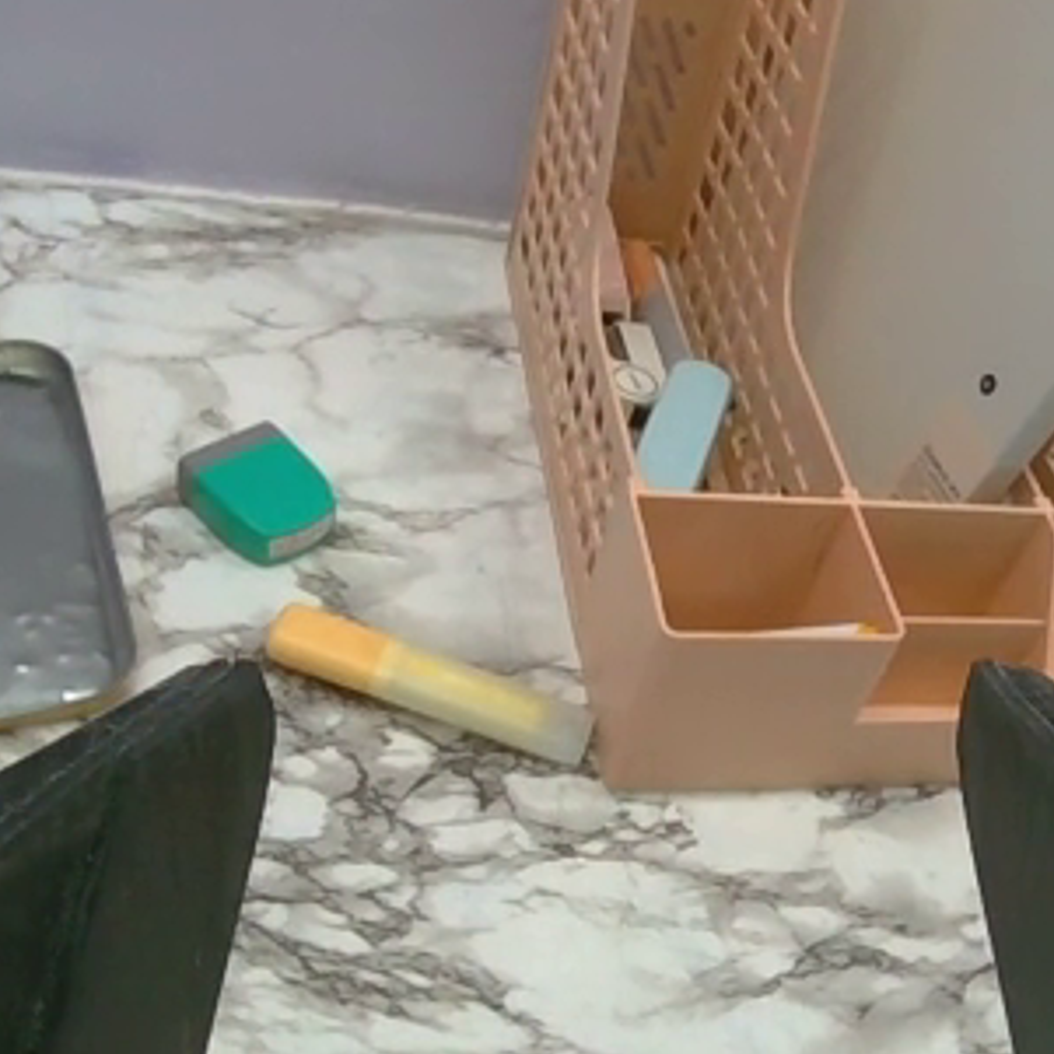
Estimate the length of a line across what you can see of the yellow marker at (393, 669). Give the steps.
Real span ≈ 11.6 cm
Edge pixels: (273, 627), (587, 737)
Span in the image = sqrt((587 - 273)^2 + (737 - 627)^2) = 333 px
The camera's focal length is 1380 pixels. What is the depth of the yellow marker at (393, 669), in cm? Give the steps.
Depth = focal length * real span / span in the image = 1380 * 11.6 / 333 = 48.1 cm
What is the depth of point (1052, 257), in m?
0.495
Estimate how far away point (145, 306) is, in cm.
60.7
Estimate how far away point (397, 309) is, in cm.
64.8
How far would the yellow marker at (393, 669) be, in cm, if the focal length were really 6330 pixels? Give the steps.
Depth = focal length * real span / span in the image = 6330 * 11.6 / 333 = 220.5 cm
